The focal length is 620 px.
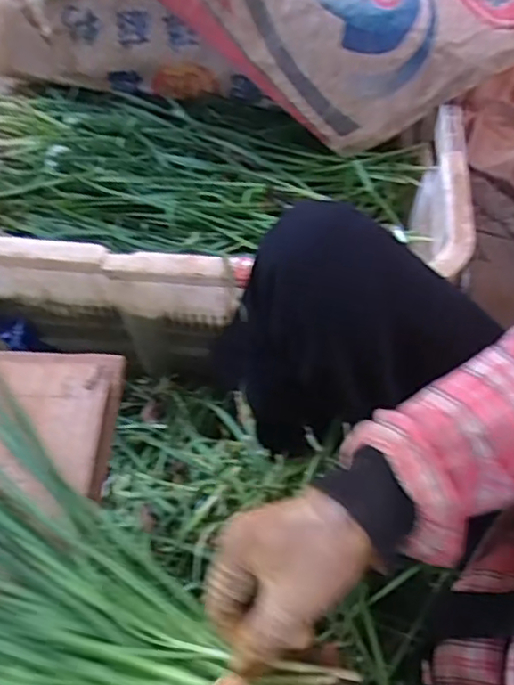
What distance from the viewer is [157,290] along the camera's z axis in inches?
25.76

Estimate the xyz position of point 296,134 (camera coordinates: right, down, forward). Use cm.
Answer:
(5.1, -27.5, 83.2)

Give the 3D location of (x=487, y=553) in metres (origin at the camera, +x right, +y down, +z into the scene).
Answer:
(0.157, 0.144, 0.421)

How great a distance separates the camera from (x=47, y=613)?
1.235 ft

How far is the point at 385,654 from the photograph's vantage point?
51.5 cm

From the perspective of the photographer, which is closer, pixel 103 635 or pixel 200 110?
pixel 103 635

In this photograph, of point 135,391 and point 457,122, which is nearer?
point 457,122

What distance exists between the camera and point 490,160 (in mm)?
1115

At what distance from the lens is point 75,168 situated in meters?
0.78

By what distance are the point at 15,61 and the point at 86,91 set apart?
0.10 m

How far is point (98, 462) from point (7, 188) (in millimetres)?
448

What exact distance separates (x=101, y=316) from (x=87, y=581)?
386mm

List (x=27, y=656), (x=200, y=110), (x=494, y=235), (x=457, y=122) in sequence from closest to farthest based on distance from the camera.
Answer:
(x=27, y=656), (x=457, y=122), (x=200, y=110), (x=494, y=235)

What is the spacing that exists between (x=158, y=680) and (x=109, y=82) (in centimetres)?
79.6

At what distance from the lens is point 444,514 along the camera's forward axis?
12.88 inches

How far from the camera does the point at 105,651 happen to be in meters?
0.35

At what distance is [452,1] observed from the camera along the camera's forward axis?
70.8cm

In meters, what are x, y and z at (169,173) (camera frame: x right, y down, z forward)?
(-0.111, -0.213, 0.790)

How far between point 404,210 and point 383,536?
1.778 feet

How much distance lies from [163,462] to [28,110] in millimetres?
486

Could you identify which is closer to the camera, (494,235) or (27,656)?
(27,656)

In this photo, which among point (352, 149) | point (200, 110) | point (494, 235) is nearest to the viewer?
point (352, 149)

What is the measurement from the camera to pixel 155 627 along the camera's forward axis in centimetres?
36.4
